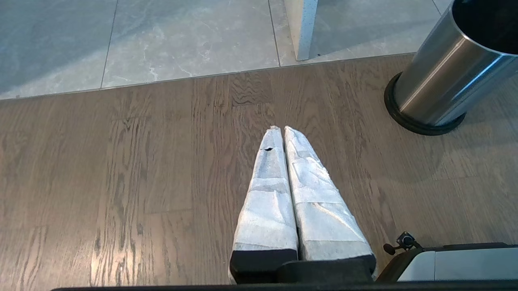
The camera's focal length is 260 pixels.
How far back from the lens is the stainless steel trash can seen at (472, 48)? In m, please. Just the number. 0.500
